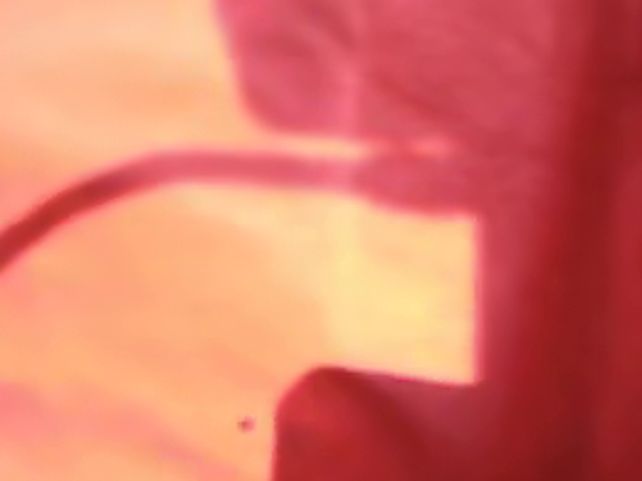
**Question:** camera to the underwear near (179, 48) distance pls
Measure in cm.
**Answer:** About 14.5 cm from the camera.

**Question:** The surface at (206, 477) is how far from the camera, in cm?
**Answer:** About 14.1 cm from the camera.

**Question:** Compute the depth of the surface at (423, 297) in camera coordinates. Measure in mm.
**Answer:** 133 mm, roughly.

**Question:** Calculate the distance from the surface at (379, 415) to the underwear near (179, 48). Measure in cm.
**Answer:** Straight line: 5.2 cm.

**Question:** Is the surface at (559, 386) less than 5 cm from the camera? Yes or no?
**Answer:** No.

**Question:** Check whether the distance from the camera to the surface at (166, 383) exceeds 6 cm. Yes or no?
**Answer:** Yes.

